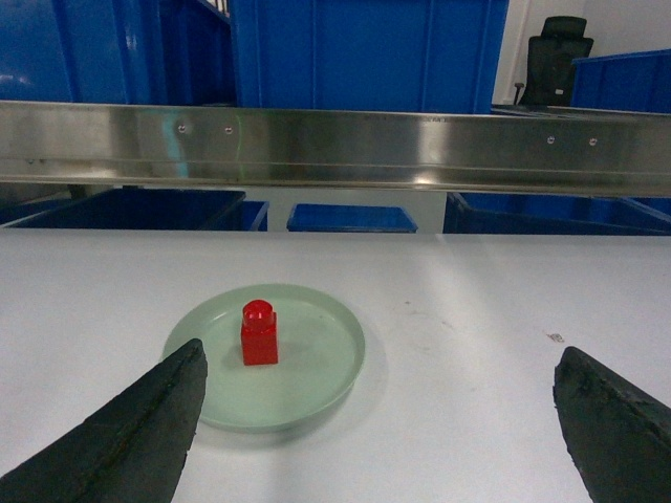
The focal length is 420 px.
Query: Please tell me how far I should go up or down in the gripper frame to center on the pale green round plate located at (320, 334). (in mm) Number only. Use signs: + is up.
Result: -203
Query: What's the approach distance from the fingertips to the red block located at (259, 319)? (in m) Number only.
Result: 0.208
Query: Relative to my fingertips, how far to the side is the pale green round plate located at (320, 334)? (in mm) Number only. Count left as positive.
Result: 35
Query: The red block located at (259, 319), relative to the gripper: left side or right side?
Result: left
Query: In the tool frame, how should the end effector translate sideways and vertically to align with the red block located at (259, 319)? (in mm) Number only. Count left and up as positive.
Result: 84, -154
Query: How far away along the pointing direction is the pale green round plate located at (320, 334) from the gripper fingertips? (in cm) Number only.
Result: 24.7
